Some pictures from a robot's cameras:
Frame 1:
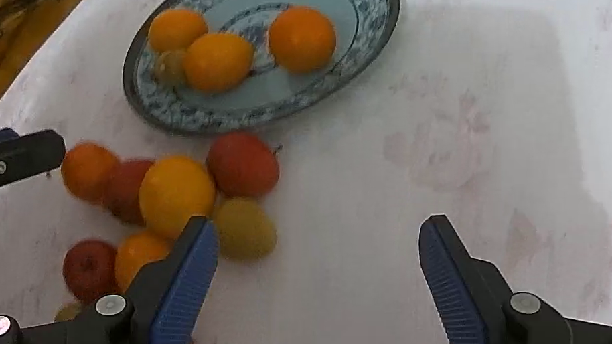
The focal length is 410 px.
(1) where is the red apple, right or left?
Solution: left
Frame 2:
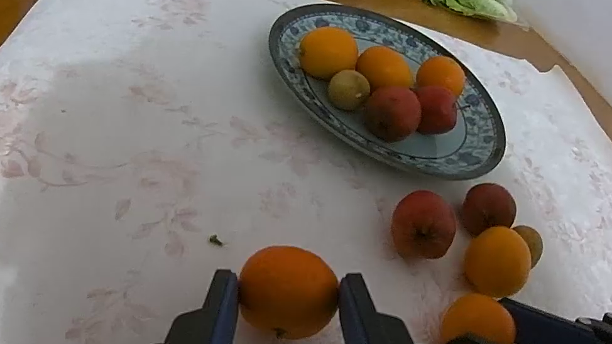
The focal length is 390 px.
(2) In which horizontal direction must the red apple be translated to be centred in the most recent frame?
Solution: left
